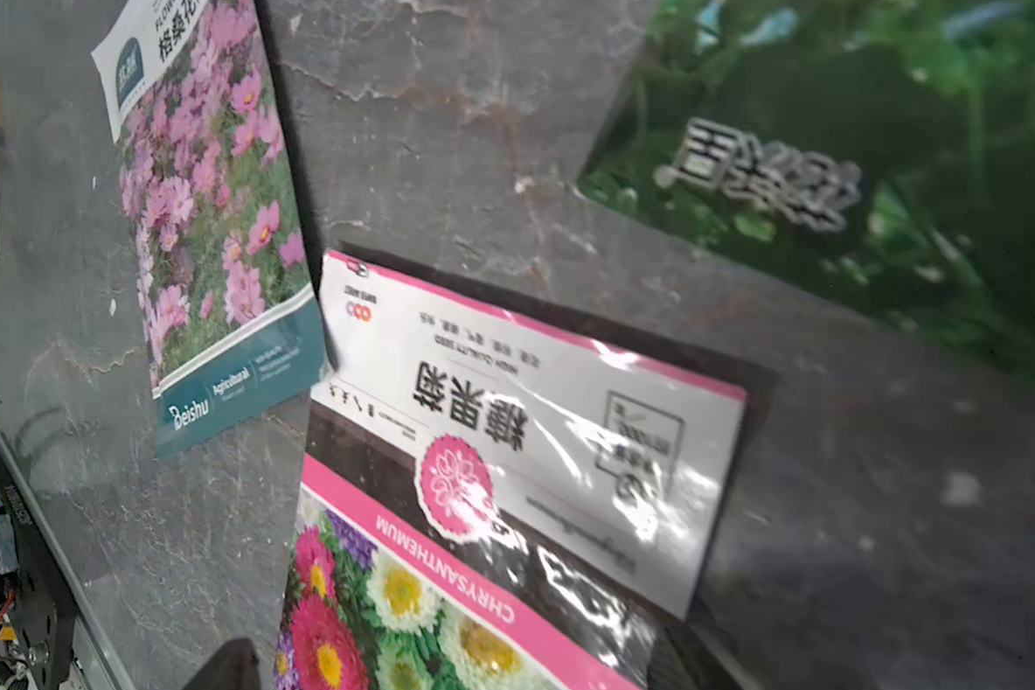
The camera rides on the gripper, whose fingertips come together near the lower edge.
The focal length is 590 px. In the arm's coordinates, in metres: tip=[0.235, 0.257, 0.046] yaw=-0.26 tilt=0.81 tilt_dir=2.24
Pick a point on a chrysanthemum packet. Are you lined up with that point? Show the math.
Chrysanthemum packet: at (470, 570)
Where the gripper would land if it went straight down: (566, 610)
Gap right in the picture ≈ -0.025 m
Gap up in the picture ≈ 0.002 m
Picture right, in the arm's axes = (cos(yaw), sin(yaw)) = (cos(-0.26), sin(-0.26)) = (0.966, -0.257)
Picture up, in the arm's axes = (-sin(yaw), cos(yaw)) = (0.257, 0.966)
Move = gap right × picture right + gap up × picture up = -0.025 × (0.966, -0.257) + 0.002 × (0.257, 0.966) = (-0.024, 0.008) m
Goal = tip + move = (0.235, 0.257) + (-0.024, 0.008) = (0.211, 0.265) m
Distance to move = √((-0.024)² + 0.008²) = 0.025 m
Lined up (within 0.02 m)? 0.025 ≥ 0.02, so no
